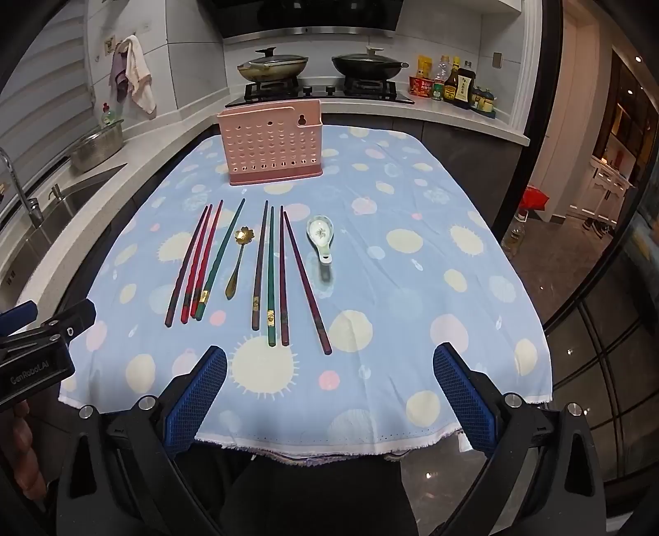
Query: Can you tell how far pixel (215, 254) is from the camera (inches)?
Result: about 12.9 in
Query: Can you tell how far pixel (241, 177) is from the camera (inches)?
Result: about 17.6 in
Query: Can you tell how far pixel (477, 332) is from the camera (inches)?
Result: about 9.9 in
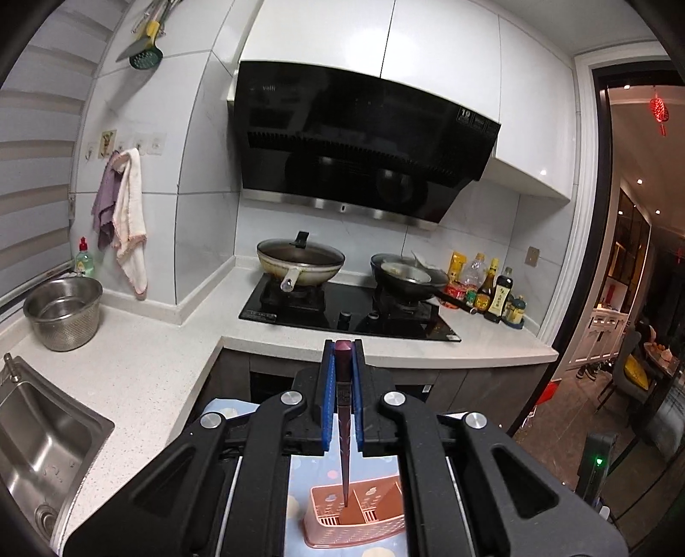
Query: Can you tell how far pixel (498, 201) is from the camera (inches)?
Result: about 48.0 in
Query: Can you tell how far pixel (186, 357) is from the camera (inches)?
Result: about 20.6 in
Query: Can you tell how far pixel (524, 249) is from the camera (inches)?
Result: about 46.2 in
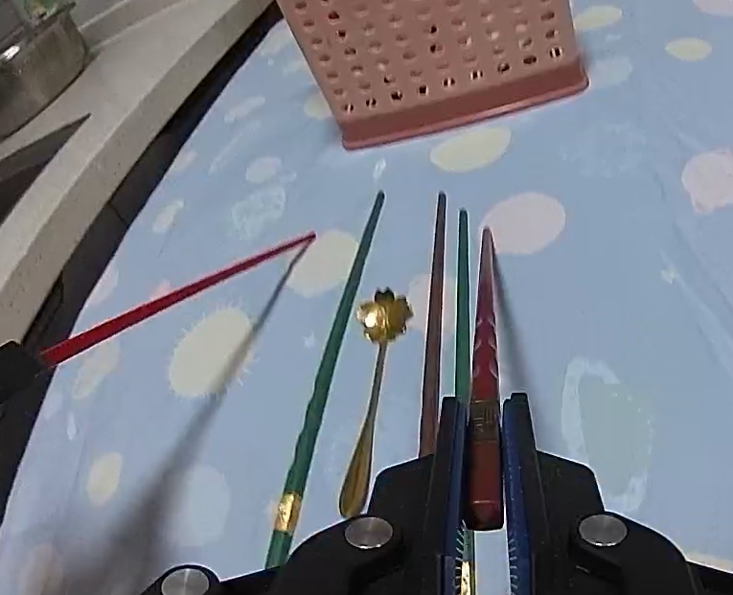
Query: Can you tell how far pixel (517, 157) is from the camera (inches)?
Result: about 13.7 in
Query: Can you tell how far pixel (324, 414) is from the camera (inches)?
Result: about 11.2 in
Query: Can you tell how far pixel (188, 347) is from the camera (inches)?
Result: about 14.2 in
